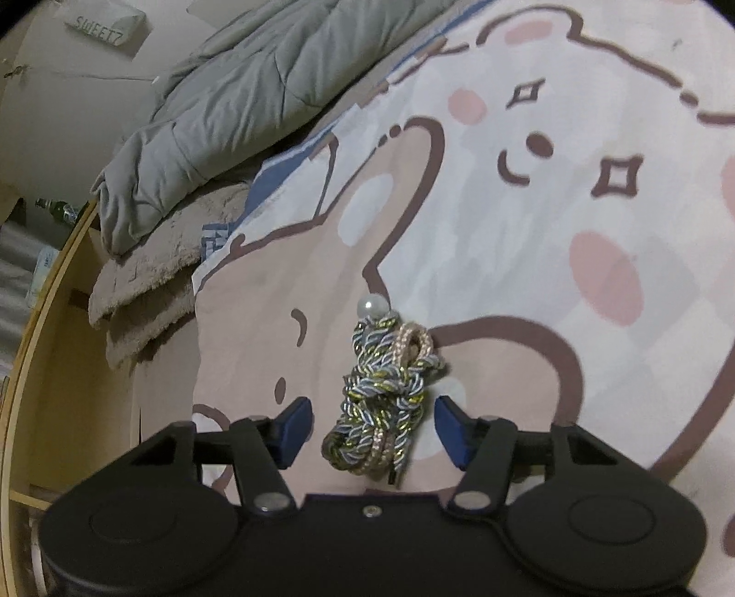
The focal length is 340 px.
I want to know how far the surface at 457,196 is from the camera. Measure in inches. 8.0
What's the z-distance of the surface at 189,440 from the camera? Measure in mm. 74
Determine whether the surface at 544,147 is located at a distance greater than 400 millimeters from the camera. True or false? False.
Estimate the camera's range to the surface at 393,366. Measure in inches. 6.5
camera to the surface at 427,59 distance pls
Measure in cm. 26.2
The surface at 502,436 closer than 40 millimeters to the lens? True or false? False.
